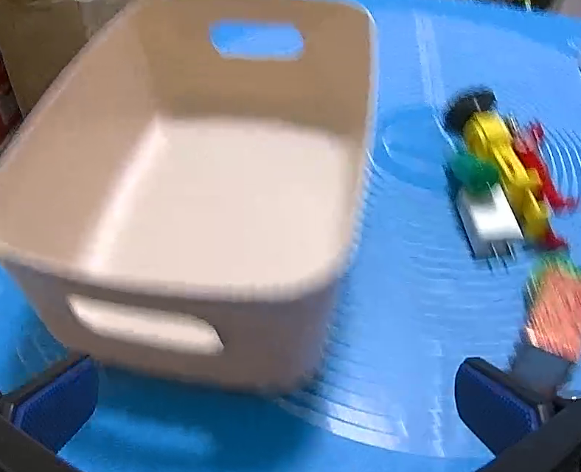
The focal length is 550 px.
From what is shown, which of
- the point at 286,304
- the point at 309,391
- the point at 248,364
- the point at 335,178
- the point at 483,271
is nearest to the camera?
the point at 286,304

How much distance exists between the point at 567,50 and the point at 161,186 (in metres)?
0.516

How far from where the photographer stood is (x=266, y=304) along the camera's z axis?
0.228m

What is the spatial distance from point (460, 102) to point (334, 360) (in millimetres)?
271

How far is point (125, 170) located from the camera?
0.427 m

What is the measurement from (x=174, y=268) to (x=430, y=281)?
0.177 m

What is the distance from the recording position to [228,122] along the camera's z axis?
19.03 inches

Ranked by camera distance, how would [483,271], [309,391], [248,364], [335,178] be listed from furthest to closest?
[335,178], [483,271], [309,391], [248,364]

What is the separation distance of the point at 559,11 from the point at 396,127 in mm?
1343

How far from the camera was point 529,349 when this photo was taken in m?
0.282

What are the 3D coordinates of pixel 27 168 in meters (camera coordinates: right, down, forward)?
(-0.157, -0.040, 0.301)

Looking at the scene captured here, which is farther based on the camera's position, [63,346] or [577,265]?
[577,265]

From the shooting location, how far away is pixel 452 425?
29.8 centimetres

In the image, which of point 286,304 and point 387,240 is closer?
point 286,304

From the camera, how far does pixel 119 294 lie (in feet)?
0.765

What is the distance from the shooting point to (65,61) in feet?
3.397

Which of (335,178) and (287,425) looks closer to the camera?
(287,425)

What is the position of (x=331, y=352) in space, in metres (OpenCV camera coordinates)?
(0.025, 0.072, 0.335)

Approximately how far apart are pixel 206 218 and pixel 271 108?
0.135 m

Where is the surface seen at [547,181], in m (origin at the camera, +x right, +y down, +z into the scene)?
(0.197, -0.042, 0.388)

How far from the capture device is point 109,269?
0.368m

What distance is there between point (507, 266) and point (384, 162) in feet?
0.449

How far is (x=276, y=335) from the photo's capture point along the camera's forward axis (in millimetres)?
252
